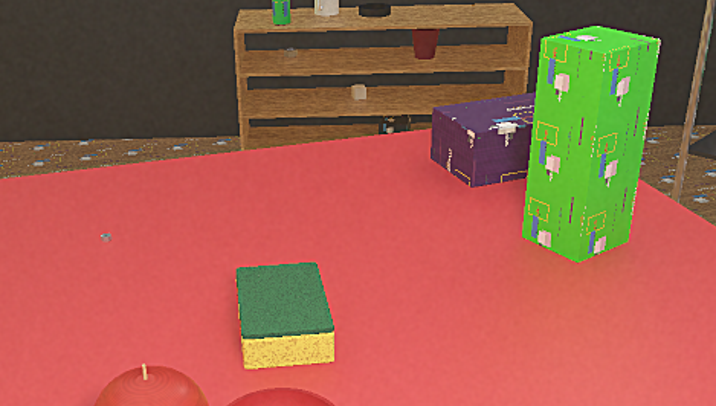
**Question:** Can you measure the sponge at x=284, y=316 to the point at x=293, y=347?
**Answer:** Just about 26mm.

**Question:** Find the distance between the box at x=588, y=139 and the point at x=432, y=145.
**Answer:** roughly 302mm

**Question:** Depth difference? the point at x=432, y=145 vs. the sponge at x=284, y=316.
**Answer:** 391mm farther.

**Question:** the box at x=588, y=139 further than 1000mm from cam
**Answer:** no

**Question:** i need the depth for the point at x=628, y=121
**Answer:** It's 812mm away.

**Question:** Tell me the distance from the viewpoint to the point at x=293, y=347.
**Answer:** 673mm or so.

